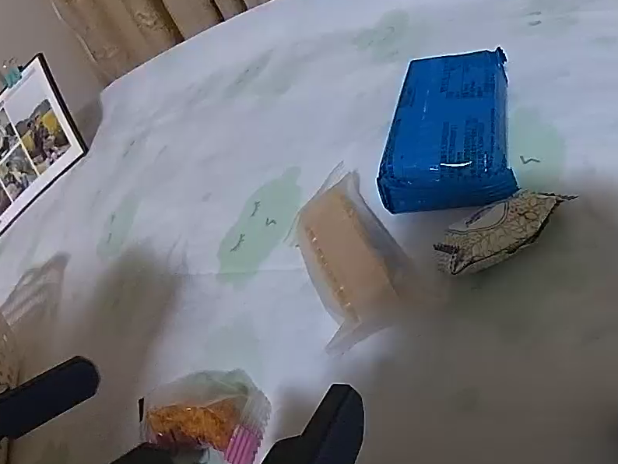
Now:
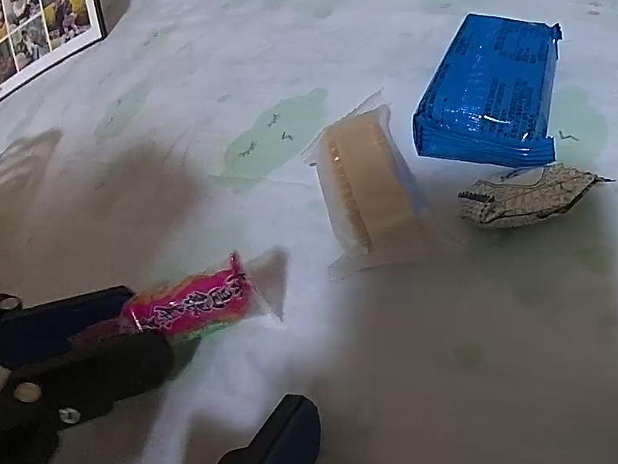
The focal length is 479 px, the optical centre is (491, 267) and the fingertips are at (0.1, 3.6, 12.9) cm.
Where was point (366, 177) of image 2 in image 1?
[343, 253]
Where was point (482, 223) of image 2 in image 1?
[454, 273]
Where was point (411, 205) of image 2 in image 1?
[386, 272]
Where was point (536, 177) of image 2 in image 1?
[498, 214]
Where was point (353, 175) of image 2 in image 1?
[331, 254]
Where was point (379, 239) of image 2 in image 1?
[364, 311]
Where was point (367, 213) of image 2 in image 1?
[349, 288]
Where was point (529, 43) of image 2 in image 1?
[473, 75]
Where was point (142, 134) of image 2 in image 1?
[140, 245]
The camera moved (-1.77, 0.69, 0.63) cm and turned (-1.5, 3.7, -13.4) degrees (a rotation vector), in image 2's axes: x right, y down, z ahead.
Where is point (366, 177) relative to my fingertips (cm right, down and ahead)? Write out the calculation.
Match in image 1: (343, 253)
Lens distortion: small
Corrected for the turn = (343, 253) rotated by (1.5, -3.7, 13.4) degrees = (317, 202)
Disparity in x = 317 - 366 = -49 px
Pixels from centre = 317 - 491 = -174 px
Depth = (focal length · move right - pixels from centre · move ahead) / disparity = (479 · (-1.77) - (-174) · 0.63) / (-49) = (-847.83 - (-109.62)) / (-49) = -738.21 / (-49) = 15.1 cm
Right of the camera ≈ -4.1 cm
Down from the camera ≈ -2.9 cm
Offset = (right, down, depth) - fingertips = (-4.1, -2.9, 15.1) - (0.1, 3.6, 12.9) = (-4.2, -6.5, 2.2) cm
Between the fingers? no
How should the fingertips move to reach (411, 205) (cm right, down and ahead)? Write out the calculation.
Match in image 1: (386, 272)
Lens distortion: small
Corrected for the turn = (386, 272) rotated by (1.5, -3.7, 13.4) degrees = (356, 231)
Disparity in x = 356 - 411 = -55 px
Pixels from centre = 356 - 491 = -135 px
Depth = (focal length · move right - pixels from centre · move ahead) / disparity = (479 · (-1.77) - (-135) · 0.63) / (-55) = (-847.83 - (-85.05)) / (-55) = -762.78 / (-55) = 13.9 cm
Right of the camera = (x - centre x) · depth / focal length = (411 - 491) · 13.9 / 479 = -2.3 cm
Down from the camera = (y - centre y) · depth / focal length = (205 - 267) · 13.9 / 479 = -1.8 cm
Offset = (right, down, depth) - fingertips = (-2.3, -1.8, 13.9) - (0.1, 3.6, 12.9) = (-2.4, -5.4, 1.0) cm
Between the fingers? no
